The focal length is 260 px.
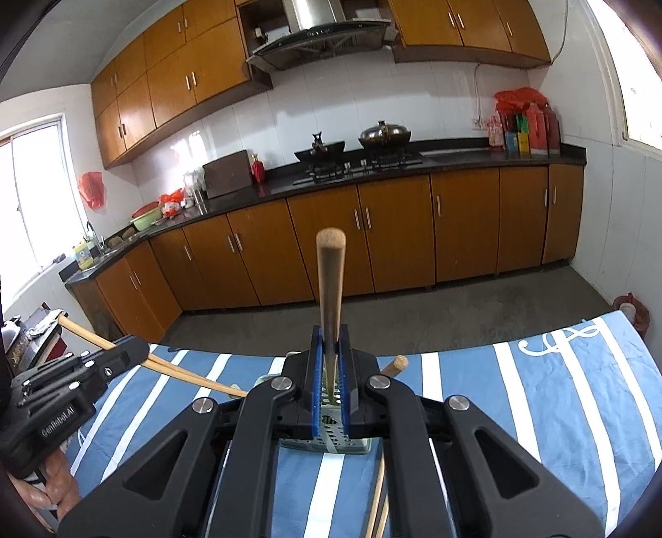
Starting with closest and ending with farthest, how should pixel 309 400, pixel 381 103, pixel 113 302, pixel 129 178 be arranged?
pixel 309 400, pixel 113 302, pixel 381 103, pixel 129 178

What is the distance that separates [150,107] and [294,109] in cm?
112.2

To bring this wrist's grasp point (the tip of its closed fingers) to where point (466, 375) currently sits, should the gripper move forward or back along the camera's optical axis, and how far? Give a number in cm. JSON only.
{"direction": "forward", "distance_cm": 20.5}

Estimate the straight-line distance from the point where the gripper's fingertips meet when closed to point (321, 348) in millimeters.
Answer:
24

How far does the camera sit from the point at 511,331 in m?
1.052

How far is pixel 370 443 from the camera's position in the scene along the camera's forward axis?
0.914 ft

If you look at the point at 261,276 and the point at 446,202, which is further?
the point at 261,276

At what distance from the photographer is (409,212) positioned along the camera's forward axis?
1292mm

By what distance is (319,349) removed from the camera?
105 mm

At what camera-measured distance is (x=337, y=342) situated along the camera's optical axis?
0.111m

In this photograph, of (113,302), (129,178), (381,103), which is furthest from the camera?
(129,178)

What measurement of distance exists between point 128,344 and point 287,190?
127.8cm

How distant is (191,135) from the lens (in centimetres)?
171.3

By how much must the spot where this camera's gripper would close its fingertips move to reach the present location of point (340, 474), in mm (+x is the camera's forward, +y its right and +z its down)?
(117, 10, 225)

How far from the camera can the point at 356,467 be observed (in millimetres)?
253

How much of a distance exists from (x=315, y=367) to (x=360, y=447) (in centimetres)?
26.0

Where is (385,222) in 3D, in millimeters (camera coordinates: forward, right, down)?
(1337, 291, -249)

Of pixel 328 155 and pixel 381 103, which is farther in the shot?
pixel 381 103

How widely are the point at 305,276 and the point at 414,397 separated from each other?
1.497m

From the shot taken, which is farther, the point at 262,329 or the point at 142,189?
the point at 142,189

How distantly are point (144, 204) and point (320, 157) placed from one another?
6.556 feet

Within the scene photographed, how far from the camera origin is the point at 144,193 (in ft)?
6.594

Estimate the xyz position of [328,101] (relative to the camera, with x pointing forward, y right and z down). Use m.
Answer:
(1.521, -0.020, -1.178)

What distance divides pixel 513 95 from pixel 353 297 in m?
1.903

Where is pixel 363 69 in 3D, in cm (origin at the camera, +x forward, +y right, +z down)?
(137.6, 22.8, -138.9)

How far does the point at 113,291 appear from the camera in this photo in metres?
1.198

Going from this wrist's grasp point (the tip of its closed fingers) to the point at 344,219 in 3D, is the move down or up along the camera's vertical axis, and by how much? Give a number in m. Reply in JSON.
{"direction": "up", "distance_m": 0.303}
